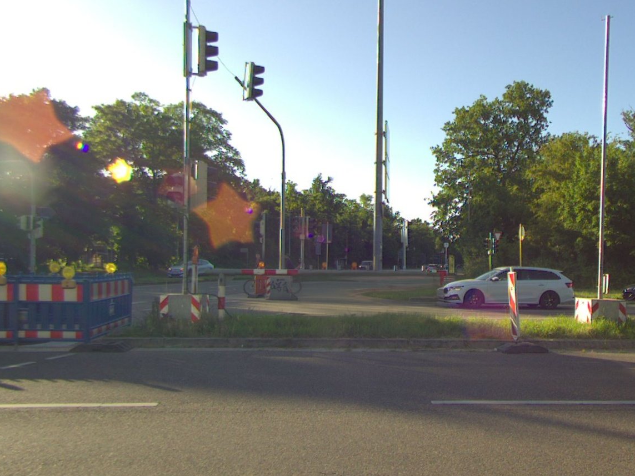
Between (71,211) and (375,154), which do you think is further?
(71,211)

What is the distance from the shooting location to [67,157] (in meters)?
55.3

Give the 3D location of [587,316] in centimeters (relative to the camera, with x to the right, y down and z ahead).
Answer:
(518, 145, 996)

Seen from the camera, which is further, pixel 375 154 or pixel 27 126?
pixel 27 126

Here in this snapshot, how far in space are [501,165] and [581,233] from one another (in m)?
26.8

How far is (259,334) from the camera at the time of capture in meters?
9.27

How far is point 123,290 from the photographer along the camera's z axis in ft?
35.9

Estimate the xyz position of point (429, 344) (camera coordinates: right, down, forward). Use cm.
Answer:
(202, 184, 961)

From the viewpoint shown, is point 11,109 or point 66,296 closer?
point 66,296

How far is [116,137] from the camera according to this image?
59.8 metres

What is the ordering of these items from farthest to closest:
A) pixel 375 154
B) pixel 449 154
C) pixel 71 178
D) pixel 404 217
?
1. pixel 449 154
2. pixel 71 178
3. pixel 404 217
4. pixel 375 154

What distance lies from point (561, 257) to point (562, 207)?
4.43 m

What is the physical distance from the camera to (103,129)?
61.3 metres

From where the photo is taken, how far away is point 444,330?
963cm

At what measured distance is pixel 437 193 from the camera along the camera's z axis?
58.4 metres

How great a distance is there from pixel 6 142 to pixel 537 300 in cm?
4945

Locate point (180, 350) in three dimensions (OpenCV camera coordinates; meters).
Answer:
(-2.34, 1.89, 9.74)

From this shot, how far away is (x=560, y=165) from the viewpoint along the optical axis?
4013cm

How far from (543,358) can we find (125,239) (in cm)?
5809

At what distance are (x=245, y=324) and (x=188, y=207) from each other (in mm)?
2386

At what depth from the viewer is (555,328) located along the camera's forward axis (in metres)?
9.39

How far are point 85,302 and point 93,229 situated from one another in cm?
5525

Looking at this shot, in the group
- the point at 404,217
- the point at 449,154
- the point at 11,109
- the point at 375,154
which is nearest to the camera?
the point at 375,154
